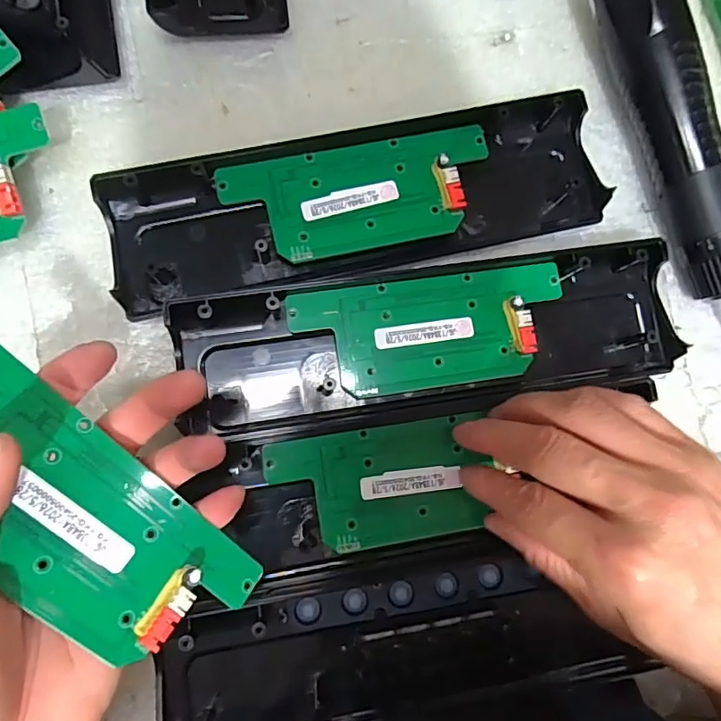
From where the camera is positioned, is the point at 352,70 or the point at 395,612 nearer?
the point at 395,612

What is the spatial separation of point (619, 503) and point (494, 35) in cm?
25.6

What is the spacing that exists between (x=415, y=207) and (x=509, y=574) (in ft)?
0.611

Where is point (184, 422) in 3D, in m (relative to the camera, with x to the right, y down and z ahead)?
(-0.082, 0.029, 0.239)

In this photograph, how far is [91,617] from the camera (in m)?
0.169

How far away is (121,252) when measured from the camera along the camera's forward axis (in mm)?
247

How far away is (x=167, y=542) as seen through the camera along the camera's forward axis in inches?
7.45

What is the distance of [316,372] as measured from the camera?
252mm

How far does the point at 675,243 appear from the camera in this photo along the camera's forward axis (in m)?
0.270

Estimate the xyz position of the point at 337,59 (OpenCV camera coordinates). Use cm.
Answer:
(-1.2, -16.3, 27.6)

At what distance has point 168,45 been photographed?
10.58 inches

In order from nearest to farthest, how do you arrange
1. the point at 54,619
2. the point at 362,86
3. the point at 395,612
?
1. the point at 54,619
2. the point at 395,612
3. the point at 362,86

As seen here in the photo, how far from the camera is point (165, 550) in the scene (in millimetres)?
188

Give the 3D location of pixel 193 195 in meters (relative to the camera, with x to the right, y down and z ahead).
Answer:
(-0.084, -0.082, 0.256)

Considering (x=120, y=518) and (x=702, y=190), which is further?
(x=702, y=190)

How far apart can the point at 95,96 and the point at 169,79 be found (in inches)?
1.53

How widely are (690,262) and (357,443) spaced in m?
0.197

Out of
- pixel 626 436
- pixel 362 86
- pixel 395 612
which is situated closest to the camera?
pixel 626 436

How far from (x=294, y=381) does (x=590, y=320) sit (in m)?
0.159

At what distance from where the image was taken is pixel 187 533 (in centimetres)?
19.5

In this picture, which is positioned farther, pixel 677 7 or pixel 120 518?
pixel 677 7

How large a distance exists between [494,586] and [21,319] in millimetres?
261

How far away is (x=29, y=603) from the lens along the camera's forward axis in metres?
0.160
